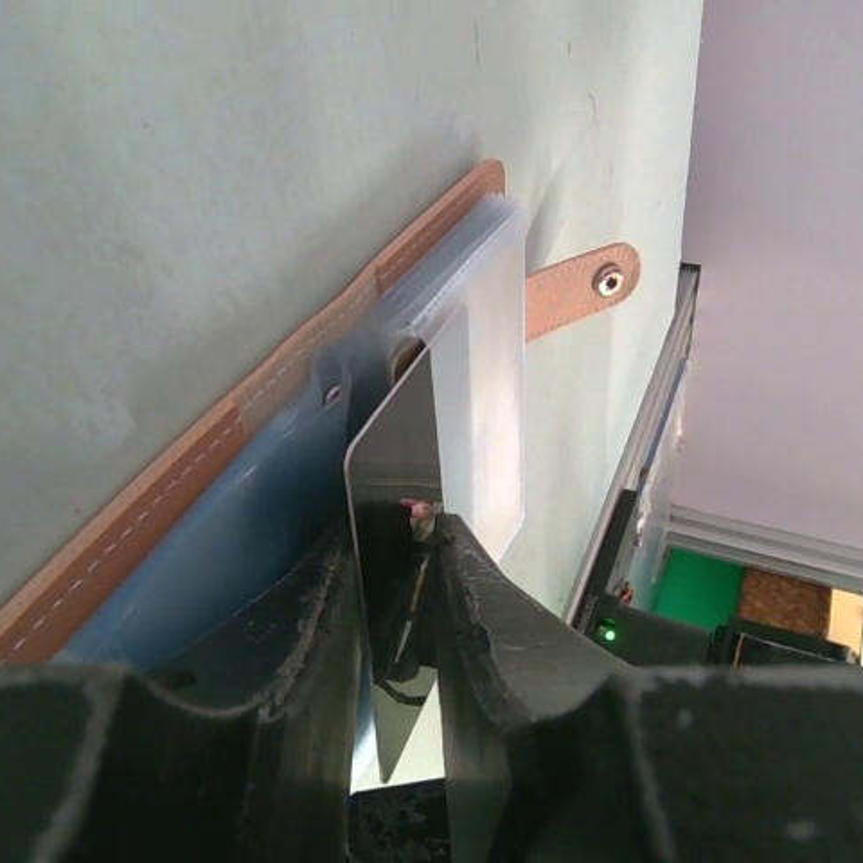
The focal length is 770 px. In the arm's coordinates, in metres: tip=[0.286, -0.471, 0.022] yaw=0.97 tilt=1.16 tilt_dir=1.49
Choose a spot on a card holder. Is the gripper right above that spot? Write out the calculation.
Card holder: at (581, 286)
Where the gripper would land: (350, 515)
Error right in the image ≈ 0.099 m
Error up in the image ≈ 0.028 m
Image right, in the arm's axes = (cos(yaw), sin(yaw)) = (cos(0.97), sin(0.97)) = (0.565, 0.825)
Image up, in the arm's axes = (-sin(yaw), cos(yaw)) = (-0.825, 0.565)
Move = error right × image right + error up × image up = 0.099 × (0.565, 0.825) + 0.028 × (-0.825, 0.565) = (0.033, 0.097) m
Target = tip + move = (0.286, -0.471) + (0.033, 0.097) = (0.319, -0.374) m
Distance to move = √(0.033² + 0.097²) = 0.102 m
Lined up (within 0.02 m)? 0.102 ≥ 0.02, so no
